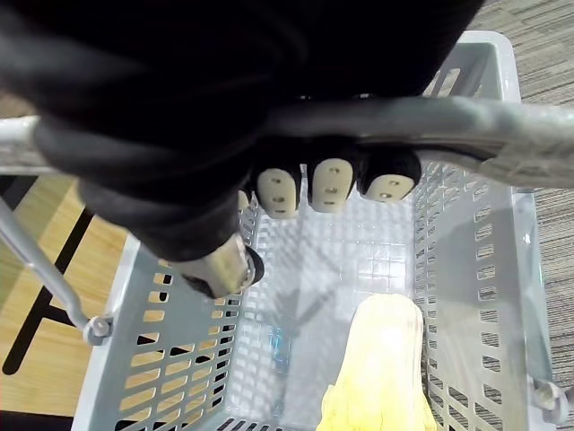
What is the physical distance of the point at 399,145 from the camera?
7.4 centimetres

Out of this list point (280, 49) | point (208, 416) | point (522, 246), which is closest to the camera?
point (280, 49)

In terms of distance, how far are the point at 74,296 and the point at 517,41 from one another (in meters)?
1.28

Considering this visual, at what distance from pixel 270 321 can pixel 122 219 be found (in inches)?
11.45

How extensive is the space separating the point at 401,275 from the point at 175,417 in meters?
0.26

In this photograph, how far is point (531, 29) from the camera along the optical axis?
85.3 centimetres

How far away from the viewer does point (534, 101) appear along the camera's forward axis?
0.70 meters

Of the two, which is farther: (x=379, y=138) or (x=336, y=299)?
(x=336, y=299)

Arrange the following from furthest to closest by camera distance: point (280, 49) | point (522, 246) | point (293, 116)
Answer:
point (522, 246) → point (293, 116) → point (280, 49)

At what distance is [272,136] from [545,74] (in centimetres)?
106.7

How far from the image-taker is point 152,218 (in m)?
0.06

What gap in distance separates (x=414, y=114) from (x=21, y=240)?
16.9 cm

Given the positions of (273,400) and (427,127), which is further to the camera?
(273,400)

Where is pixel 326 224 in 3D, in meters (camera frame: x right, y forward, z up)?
(0.060, 0.353, 0.001)

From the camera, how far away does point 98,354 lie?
16.5 centimetres

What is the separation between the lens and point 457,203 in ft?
0.69

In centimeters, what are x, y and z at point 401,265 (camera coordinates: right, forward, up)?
(14.1, 31.5, -4.6)

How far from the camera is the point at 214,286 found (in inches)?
3.79

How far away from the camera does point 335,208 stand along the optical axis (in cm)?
9.8

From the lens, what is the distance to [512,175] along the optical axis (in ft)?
0.24

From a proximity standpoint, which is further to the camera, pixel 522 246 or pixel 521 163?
pixel 522 246

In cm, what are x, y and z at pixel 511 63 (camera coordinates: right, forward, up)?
(14.1, 16.2, 9.9)
